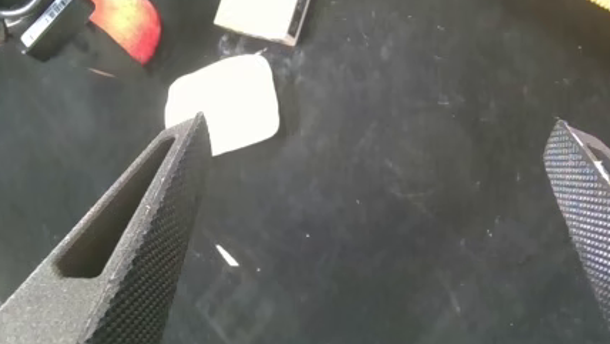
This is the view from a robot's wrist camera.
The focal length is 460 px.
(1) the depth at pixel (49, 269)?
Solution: It's roughly 8.5 centimeters from the lens.
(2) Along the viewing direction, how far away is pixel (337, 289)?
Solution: 29.7 centimeters from the camera.
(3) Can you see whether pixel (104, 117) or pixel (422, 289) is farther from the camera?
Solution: Pixel (104, 117) is deeper.
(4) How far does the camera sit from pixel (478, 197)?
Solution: Maybe 26.3 centimeters.
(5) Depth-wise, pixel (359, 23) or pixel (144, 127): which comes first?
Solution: Pixel (359, 23) is nearer.
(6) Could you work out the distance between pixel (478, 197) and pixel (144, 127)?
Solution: roughly 26.6 centimeters
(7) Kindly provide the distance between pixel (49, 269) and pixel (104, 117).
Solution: Roughly 35.1 centimeters in a straight line.
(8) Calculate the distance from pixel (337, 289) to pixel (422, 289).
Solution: Close to 5.5 centimeters.
